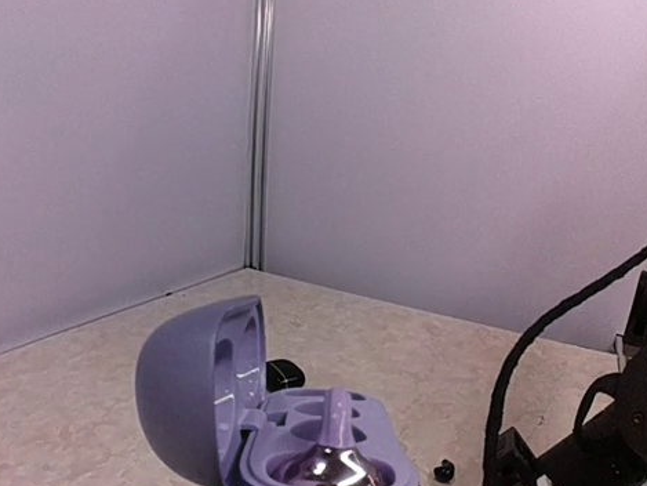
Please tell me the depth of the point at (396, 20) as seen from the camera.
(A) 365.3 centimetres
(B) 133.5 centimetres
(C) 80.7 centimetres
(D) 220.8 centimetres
C
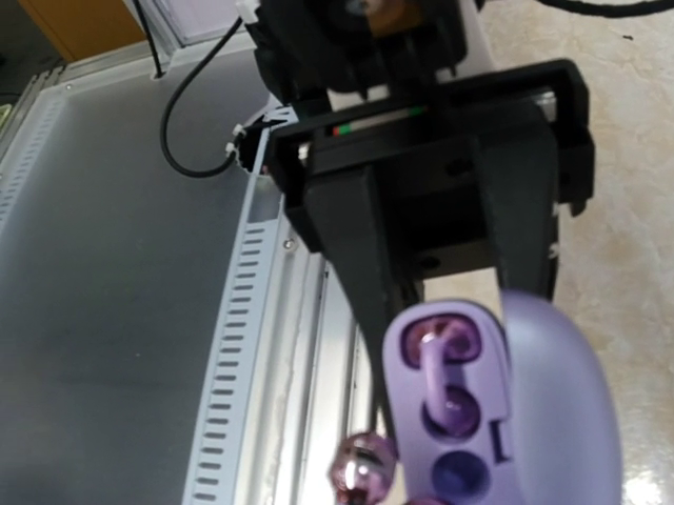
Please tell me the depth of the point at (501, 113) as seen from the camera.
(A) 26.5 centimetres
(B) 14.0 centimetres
B
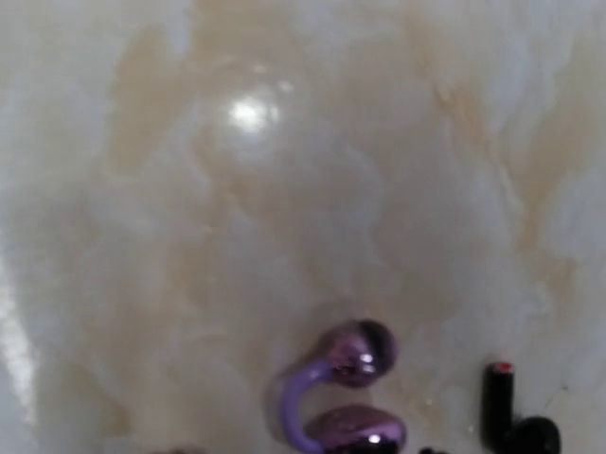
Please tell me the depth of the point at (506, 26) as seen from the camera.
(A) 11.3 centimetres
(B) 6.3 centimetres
A
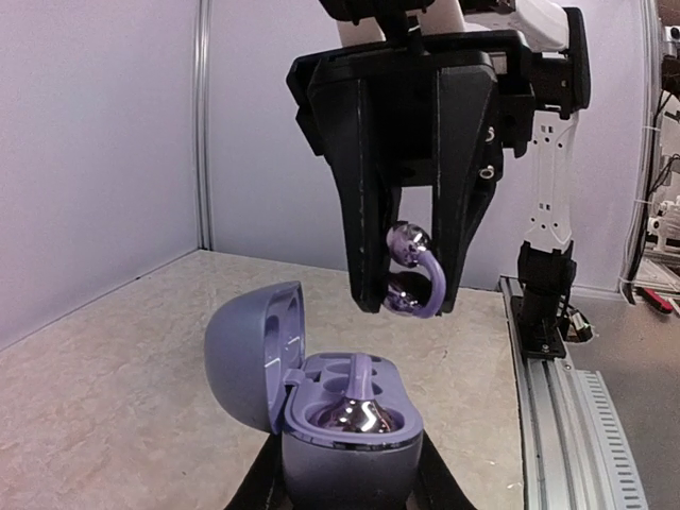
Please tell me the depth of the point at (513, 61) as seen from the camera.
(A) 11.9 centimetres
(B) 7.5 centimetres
A
